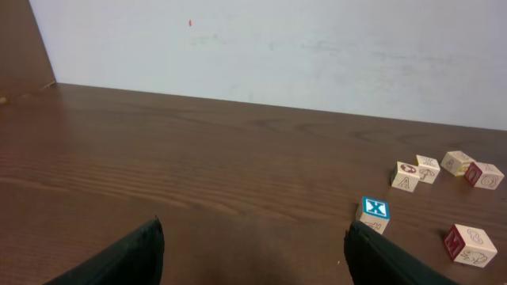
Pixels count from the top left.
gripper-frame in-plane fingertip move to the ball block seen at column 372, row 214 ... 13.4 cm to the right, 12.9 cm down
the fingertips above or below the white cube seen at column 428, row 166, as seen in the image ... below
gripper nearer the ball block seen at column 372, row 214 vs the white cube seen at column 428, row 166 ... the ball block
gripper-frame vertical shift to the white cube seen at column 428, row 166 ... 12.9 cm down
